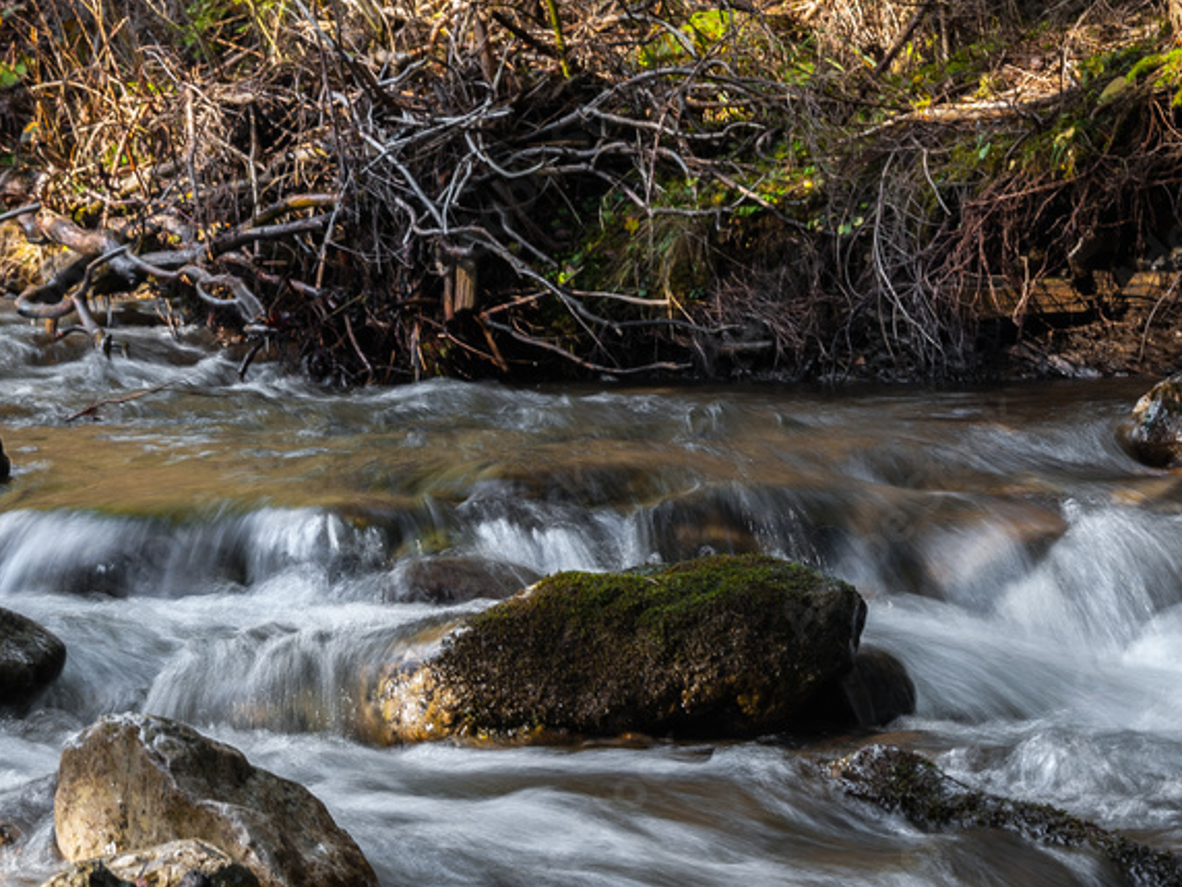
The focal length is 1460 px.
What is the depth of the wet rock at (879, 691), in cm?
455.5
